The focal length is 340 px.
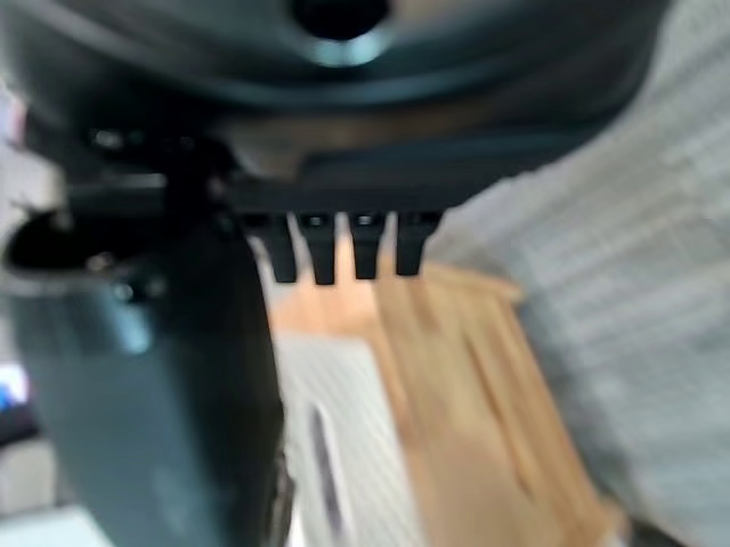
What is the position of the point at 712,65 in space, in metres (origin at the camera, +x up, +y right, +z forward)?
(0.321, 0.506, 0.486)

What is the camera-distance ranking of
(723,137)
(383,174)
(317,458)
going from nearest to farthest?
(383,174) → (317,458) → (723,137)

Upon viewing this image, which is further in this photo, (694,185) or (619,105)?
(694,185)

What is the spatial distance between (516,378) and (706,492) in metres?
0.302

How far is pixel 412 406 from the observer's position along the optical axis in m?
0.357

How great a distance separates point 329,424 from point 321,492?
0.051m

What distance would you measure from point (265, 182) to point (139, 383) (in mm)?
46

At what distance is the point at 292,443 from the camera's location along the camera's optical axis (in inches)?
10.70

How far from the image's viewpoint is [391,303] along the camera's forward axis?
0.413 meters

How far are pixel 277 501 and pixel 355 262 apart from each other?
0.274 ft

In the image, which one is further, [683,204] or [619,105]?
[683,204]

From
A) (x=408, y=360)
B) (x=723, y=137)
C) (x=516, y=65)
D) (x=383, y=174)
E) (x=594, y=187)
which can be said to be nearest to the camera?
(x=516, y=65)

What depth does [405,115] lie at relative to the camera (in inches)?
2.05

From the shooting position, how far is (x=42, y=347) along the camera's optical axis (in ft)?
0.200

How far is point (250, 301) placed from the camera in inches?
3.24

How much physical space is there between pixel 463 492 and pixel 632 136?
1.984 feet

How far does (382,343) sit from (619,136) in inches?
21.70

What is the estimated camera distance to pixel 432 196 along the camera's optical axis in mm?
83

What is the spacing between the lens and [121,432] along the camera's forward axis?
0.230 feet

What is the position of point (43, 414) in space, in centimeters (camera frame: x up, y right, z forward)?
(-2.5, -6.3, 6.8)

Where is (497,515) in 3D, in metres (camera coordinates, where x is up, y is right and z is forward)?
(-0.241, 0.140, 0.361)

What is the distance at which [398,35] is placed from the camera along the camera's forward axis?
1.68 inches

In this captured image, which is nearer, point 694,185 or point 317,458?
point 317,458
